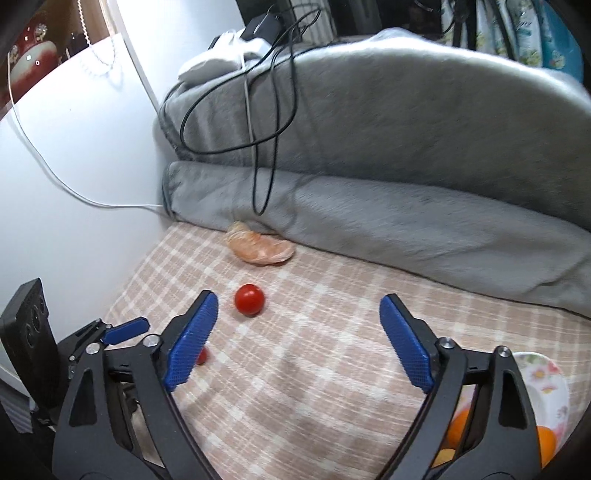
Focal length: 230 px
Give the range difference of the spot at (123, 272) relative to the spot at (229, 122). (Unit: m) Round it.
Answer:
0.06 m
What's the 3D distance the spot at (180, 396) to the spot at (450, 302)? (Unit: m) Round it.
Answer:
0.29 m
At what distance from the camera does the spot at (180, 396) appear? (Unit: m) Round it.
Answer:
0.17 m
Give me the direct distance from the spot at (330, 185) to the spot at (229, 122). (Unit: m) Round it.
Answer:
0.16 m
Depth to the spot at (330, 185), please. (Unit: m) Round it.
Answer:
0.23 m
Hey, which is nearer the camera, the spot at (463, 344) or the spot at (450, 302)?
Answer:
the spot at (463, 344)
